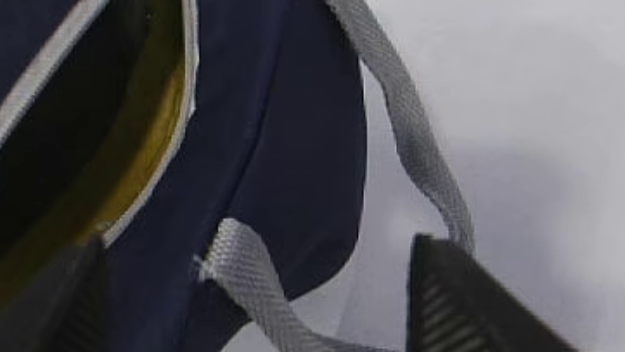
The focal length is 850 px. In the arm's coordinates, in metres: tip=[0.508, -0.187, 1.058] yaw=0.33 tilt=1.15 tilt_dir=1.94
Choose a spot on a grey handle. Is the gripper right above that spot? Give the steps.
Grey handle: pixel (395, 104)
Going straight down, the gripper lands: below the image
Error right in the image ≈ 0.046 m
Error up in the image ≈ 0.148 m
Image right, in the arm's axes = (cos(yaw), sin(yaw)) = (cos(0.33), sin(0.33)) = (0.946, 0.324)
Image up, in the arm's axes = (-sin(yaw), cos(yaw)) = (-0.324, 0.946)
Move = error right × image right + error up × image up = 0.046 × (0.946, 0.324) + 0.148 × (-0.324, 0.946) = (-0.004, 0.155) m
Target = tip + move = (0.508, -0.187) + (-0.004, 0.155) = (0.504, -0.032) m
Distance to move = √((-0.004)² + 0.155²) = 0.155 m
Lined up (within 0.02 m)? 0.155 ≥ 0.02, so no
